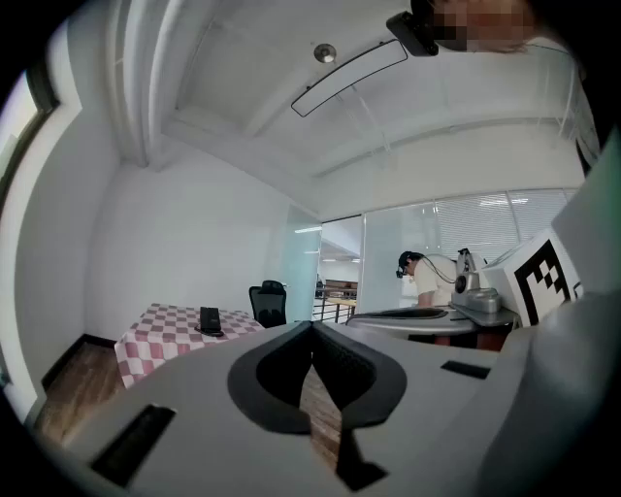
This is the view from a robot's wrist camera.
* **the black office chair near <268, 302> or the telephone near <210, 319> farther away:** the black office chair
* **3D distance between the telephone near <210, 319> and the black office chair near <268, 302>:** 1.0 metres
* **estimated depth of point <195, 288>:** 1.4 metres
* **point <311, 161> camera range:** 2.9 metres
